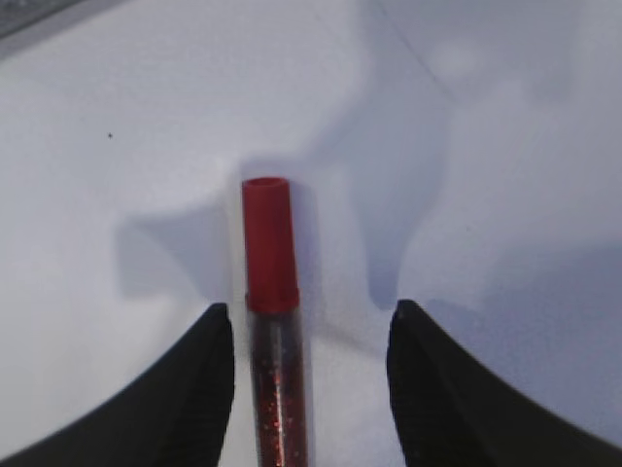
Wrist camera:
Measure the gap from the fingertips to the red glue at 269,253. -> 1.9 cm in a straight line.
